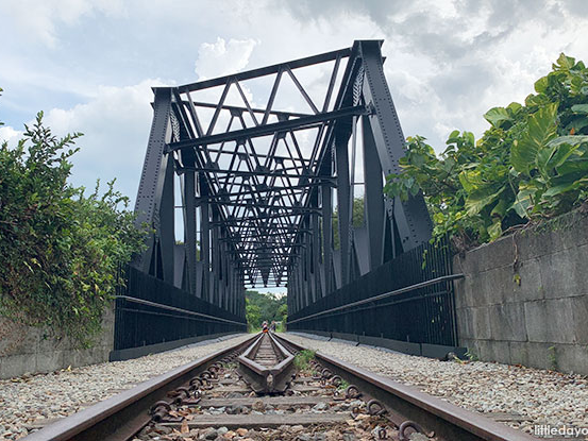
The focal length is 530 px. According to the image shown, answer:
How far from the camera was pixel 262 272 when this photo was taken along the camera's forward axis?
6593cm

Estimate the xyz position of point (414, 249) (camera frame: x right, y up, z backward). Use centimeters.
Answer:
(194, -47, -864)

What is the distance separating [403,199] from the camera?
8.92 meters

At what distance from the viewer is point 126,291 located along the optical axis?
29.4 feet

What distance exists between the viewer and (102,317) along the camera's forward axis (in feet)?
25.6

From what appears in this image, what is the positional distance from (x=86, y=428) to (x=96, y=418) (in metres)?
0.13

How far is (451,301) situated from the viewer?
24.1ft

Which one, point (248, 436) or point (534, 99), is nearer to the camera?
point (248, 436)

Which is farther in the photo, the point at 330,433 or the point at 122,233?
the point at 122,233

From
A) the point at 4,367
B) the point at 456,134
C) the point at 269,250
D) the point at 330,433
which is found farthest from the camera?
the point at 269,250

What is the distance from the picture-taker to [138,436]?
115 inches

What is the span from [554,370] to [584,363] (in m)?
0.49

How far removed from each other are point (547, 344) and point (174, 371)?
357 cm

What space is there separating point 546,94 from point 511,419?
523 centimetres

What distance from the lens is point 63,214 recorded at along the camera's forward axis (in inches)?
239

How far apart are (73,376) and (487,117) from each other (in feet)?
21.8

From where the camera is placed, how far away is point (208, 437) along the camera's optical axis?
2.87 metres

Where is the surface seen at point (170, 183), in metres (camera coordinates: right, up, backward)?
(-3.72, 1.12, -15.90)

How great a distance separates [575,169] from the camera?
17.0 ft

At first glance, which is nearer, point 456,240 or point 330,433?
point 330,433

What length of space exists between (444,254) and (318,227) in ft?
75.3

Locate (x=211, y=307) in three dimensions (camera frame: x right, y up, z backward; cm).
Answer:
(-377, -396, -2400)

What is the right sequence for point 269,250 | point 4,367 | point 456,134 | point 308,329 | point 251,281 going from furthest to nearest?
point 251,281, point 269,250, point 308,329, point 456,134, point 4,367
